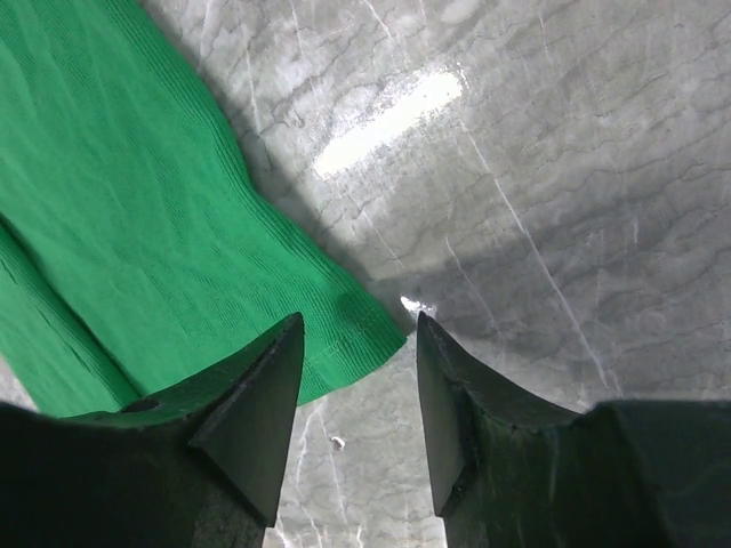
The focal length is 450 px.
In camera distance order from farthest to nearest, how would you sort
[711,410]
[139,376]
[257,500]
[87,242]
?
[139,376], [87,242], [257,500], [711,410]

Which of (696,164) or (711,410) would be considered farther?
(696,164)

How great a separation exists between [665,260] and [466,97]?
2.71 inches

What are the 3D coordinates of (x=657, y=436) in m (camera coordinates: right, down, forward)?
(0.020, 0.012, 0.032)

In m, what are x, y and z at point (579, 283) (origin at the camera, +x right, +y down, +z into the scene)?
(0.059, 0.003, 0.129)

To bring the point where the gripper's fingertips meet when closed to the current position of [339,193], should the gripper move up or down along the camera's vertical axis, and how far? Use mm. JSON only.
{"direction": "up", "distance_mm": 45}

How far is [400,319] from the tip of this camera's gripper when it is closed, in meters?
0.02

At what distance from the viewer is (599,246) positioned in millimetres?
123

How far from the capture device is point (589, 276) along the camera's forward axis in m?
0.13

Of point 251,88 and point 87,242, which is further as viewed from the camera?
point 87,242

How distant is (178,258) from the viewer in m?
0.20

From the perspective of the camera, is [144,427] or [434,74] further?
[434,74]

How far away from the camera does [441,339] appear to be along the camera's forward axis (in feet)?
0.39

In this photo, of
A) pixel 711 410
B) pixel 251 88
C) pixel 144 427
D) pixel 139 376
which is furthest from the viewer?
pixel 139 376

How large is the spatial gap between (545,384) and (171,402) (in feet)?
0.37

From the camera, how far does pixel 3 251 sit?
0.24 meters

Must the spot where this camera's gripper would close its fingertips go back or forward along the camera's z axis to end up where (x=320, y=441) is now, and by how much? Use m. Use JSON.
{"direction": "forward", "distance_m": 0.054}

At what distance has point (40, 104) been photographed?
0.20 metres

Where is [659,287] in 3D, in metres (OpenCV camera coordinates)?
(0.077, 0.004, 0.120)

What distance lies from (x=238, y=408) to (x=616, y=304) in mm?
105

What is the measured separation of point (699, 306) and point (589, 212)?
3.7 cm

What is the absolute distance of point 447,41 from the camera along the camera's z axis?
122 millimetres

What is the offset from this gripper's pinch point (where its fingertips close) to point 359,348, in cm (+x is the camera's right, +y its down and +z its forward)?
(0.0, 0.9, 1.1)

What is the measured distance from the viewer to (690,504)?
2.9 centimetres

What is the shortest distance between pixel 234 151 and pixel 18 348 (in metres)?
0.26

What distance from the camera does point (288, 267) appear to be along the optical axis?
6.62 inches

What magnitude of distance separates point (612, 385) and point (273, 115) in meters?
0.14
